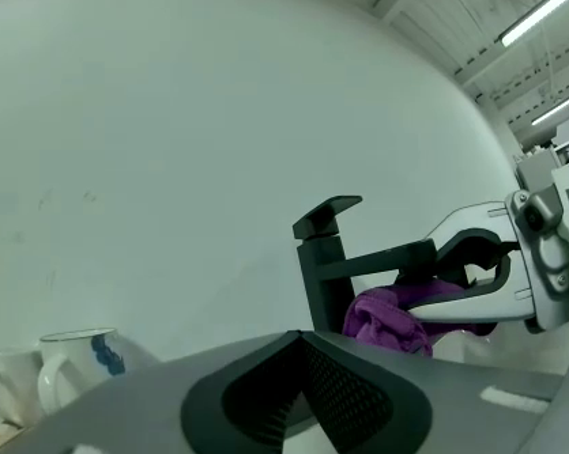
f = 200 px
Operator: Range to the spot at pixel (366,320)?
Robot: It's 145 millimetres away.
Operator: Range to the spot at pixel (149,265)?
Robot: It's 216 millimetres away.
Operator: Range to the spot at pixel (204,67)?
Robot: It's 334 millimetres away.
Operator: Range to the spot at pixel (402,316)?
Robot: It's 128 millimetres away.
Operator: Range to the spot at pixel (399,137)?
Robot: It's 478 millimetres away.
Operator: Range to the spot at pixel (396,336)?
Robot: It's 126 millimetres away.
